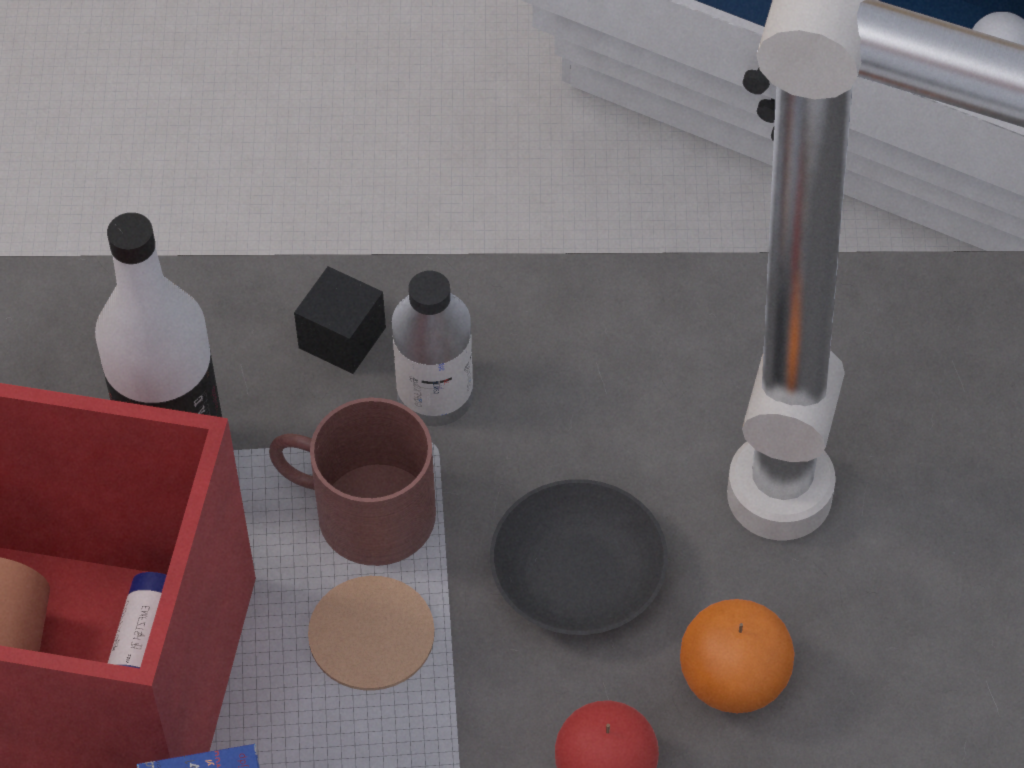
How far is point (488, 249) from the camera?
3.09 metres

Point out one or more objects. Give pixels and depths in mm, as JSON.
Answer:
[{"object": "cube", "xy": [340, 319], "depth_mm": 2071}, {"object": "bottle", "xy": [433, 351], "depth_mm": 1993}]

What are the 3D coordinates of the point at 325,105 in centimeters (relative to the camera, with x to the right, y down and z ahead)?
(-21.7, -32.4, 320.0)

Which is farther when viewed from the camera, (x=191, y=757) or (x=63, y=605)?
(x=63, y=605)

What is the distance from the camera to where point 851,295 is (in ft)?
7.02

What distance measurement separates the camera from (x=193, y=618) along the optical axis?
5.935 ft

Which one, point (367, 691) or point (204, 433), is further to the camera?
point (367, 691)

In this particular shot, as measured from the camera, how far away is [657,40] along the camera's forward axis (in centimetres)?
280.5

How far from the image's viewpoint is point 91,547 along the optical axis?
6.530ft

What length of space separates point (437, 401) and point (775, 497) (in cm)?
26.1

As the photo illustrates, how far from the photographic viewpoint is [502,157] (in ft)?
10.36

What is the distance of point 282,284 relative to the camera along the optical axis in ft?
7.05

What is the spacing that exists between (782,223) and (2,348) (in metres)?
0.69

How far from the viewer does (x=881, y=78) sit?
1585mm

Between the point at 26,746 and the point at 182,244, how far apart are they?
1.32 metres

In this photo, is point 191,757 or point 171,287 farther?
point 171,287

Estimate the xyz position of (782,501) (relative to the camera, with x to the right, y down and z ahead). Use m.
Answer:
(0.197, 0.085, 1.999)

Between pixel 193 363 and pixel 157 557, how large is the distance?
0.17 m
